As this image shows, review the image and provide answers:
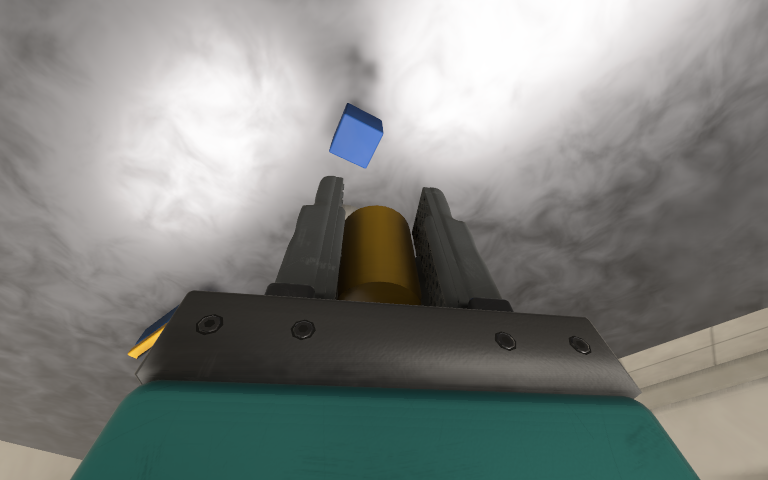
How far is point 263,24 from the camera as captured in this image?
28.1cm

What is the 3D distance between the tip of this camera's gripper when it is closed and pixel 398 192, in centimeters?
24.4

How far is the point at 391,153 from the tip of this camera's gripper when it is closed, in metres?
0.23

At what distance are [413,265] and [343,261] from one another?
0.098ft

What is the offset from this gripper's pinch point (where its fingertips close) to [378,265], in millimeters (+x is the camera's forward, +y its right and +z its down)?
(-37, 0, 27)

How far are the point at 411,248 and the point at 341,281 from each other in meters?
0.04

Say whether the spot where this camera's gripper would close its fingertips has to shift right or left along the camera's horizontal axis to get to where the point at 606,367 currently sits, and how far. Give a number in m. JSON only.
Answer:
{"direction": "right", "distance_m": 0.049}

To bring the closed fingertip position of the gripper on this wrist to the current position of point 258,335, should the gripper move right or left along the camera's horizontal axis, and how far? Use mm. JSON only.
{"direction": "left", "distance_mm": 22}

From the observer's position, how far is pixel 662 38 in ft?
0.99

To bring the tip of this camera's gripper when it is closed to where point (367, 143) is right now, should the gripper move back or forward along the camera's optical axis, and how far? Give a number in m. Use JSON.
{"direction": "forward", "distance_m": 0.151}

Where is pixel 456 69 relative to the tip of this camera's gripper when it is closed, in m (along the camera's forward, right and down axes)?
(0.157, 0.077, -0.160)

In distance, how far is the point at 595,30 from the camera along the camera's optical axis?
0.29m

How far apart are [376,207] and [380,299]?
56 mm

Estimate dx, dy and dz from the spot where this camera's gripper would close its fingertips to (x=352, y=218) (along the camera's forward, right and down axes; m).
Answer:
(-0.003, -0.014, 0.006)

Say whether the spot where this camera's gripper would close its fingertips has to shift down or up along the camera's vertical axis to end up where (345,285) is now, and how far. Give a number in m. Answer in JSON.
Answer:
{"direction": "down", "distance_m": 0.034}

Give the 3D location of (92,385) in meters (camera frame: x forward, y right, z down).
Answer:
(0.637, -0.621, 0.310)

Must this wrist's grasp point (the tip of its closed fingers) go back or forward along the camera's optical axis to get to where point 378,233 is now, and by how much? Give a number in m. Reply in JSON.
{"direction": "back", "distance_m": 0.020}

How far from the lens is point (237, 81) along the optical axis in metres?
0.31

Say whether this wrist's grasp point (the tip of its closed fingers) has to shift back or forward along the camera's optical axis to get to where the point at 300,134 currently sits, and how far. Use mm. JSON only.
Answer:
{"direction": "forward", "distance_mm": 190}

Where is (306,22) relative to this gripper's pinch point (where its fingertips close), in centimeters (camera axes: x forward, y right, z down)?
(12.9, -7.1, -18.8)
